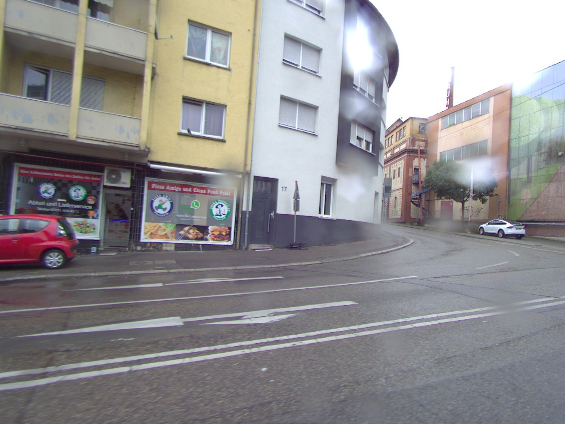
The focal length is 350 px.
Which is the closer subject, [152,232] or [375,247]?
[152,232]

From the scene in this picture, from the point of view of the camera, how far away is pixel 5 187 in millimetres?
12134

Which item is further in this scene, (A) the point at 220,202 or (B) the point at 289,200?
(B) the point at 289,200

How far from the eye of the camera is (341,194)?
724 inches

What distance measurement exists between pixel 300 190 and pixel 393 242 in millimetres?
6321

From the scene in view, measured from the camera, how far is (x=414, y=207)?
5458cm

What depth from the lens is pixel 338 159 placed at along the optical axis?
1775cm

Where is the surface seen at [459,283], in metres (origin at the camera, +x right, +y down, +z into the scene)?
(4.00, 1.56, 7.65)

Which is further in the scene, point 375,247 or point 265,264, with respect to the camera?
point 375,247

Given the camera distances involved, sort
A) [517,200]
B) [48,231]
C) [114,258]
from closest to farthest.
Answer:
1. [48,231]
2. [114,258]
3. [517,200]

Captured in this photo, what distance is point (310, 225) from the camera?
1695 centimetres

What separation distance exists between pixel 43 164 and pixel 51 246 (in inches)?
163

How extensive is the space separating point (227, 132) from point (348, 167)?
729cm

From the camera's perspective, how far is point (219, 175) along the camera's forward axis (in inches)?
573

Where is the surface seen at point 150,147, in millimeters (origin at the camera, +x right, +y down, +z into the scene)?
(-5010, -2350, 13510)

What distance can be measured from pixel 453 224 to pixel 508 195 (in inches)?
301

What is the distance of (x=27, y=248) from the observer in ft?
32.0

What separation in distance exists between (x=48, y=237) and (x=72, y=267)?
110 cm

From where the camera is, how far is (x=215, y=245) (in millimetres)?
14837

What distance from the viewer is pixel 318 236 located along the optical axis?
17.2 meters

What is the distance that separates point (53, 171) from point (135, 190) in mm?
2698

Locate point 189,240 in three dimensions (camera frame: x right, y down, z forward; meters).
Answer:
(-3.79, 1.12, 14.45)

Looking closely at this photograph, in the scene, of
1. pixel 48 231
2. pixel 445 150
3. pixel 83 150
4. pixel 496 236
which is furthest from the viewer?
pixel 445 150
